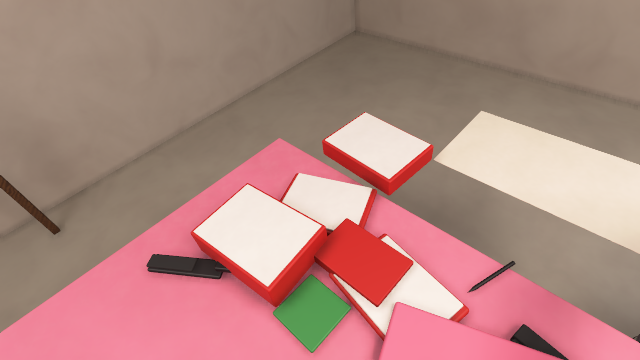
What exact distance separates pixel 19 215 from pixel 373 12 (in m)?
3.32

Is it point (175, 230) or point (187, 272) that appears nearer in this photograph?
point (187, 272)

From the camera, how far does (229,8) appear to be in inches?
100.44

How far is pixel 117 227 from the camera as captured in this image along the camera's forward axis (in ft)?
6.84

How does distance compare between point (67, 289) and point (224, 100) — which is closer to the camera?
point (67, 289)

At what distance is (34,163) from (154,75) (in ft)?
2.98

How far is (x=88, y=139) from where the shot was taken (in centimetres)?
224.6

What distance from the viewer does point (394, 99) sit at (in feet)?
8.91

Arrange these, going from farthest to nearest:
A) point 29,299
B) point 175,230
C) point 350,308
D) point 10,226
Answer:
point 10,226 > point 29,299 > point 175,230 > point 350,308

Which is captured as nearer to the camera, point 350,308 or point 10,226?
point 350,308

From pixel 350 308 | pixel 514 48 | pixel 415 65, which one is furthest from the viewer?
pixel 415 65

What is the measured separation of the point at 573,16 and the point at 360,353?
106.62 inches

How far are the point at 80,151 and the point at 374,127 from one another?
205.6 centimetres

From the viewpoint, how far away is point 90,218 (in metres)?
2.16

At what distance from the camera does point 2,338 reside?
2.832 ft

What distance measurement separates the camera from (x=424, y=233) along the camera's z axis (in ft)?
3.10

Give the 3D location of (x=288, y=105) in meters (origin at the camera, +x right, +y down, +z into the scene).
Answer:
(-0.260, -0.614, 2.817)

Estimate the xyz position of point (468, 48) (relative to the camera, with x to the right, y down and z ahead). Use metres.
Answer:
(1.281, -1.135, 2.948)

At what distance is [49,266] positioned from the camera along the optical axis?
1.94 metres

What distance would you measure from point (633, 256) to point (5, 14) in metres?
3.28

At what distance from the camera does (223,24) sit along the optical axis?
257.3cm

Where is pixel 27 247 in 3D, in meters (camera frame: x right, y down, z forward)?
(-1.756, 0.405, 2.052)

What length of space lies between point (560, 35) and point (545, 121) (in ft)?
2.15
